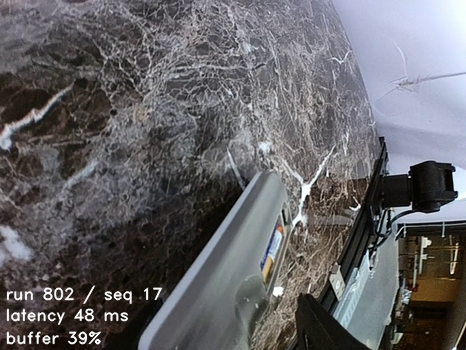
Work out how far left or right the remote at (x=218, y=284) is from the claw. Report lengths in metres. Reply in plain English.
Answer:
Should be 0.005 m left.
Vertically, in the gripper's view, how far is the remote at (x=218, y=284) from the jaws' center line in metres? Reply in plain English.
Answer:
Target offset 0.022 m up.
